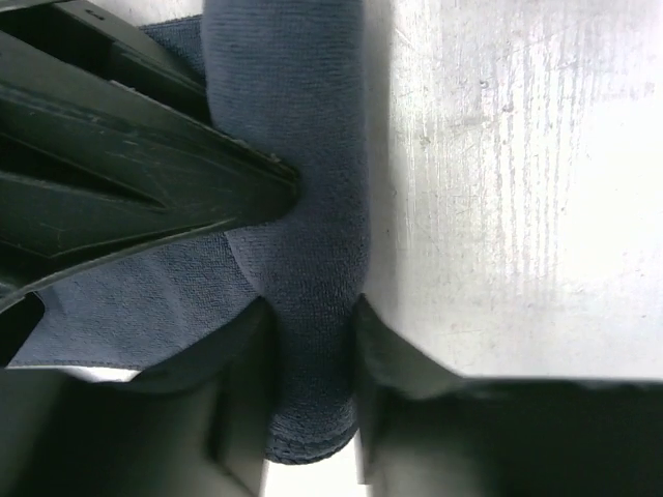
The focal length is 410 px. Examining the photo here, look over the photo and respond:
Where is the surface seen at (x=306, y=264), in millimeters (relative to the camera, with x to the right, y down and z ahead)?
(-7, 3, 122)

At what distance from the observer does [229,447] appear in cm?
7.0

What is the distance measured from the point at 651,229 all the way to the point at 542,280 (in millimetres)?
37

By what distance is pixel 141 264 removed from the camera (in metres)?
0.168

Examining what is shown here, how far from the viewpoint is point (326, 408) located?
130 mm

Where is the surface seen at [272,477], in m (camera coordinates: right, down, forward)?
(-0.030, 0.119, 0.214)

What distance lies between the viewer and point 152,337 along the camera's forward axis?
0.613ft

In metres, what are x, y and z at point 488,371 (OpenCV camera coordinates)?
(0.065, 0.048, 0.166)

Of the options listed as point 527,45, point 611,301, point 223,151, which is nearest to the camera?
point 223,151

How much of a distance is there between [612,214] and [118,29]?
6.66 inches

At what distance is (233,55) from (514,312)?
13.1 cm

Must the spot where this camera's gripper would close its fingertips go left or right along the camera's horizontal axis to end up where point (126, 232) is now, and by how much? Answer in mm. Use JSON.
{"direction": "left", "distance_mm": 50}

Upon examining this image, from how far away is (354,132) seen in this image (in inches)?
4.76

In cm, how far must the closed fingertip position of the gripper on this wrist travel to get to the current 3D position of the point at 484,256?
6.4

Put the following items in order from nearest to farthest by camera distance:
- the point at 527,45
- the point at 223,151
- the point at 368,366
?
the point at 368,366, the point at 223,151, the point at 527,45

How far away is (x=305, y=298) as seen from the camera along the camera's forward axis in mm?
125

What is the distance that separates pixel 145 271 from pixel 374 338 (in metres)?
0.114

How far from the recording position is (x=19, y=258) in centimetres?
10.6

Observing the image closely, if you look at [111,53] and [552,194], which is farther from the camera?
[552,194]

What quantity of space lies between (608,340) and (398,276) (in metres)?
0.082

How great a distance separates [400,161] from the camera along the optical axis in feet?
0.472

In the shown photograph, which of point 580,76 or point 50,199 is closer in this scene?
point 50,199

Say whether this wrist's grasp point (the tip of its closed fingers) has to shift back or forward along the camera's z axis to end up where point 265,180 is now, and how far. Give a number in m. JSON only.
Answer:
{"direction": "back", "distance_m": 0.039}

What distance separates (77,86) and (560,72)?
0.439ft

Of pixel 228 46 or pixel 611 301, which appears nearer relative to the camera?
pixel 228 46

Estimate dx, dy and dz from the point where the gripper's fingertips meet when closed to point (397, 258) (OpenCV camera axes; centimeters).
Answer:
(3.1, -1.5, 0.7)

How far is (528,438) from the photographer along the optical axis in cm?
3.0
